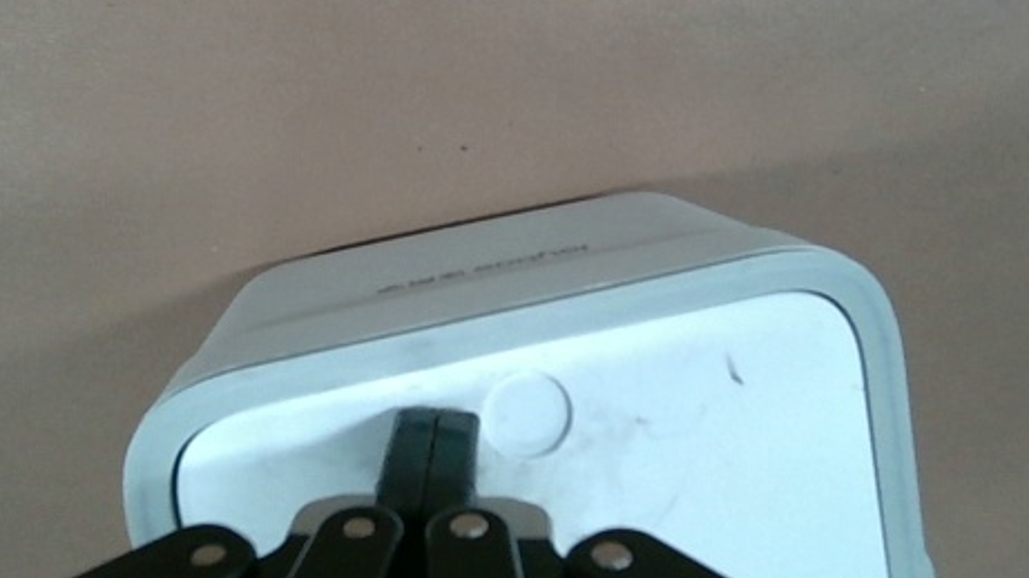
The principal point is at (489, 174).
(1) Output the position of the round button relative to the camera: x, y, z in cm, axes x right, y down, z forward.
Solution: [0.8, 4.2, 15.5]
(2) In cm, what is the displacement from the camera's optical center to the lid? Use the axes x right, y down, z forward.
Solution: [4.0, 4.3, 15.7]
